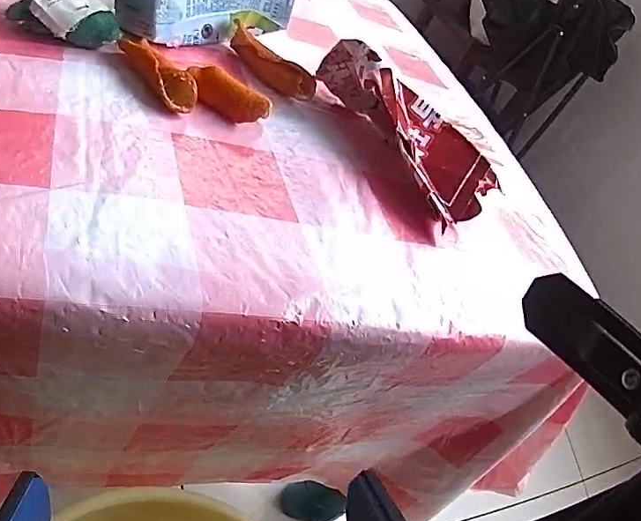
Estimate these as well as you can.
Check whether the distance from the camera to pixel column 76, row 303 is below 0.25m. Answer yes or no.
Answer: yes
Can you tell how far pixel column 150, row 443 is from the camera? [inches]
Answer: around 12in
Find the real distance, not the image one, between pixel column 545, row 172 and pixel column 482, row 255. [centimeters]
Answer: around 136cm
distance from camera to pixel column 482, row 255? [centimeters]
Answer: around 34cm
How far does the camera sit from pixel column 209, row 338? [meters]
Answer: around 0.21m
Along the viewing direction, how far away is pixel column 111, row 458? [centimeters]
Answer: around 31cm
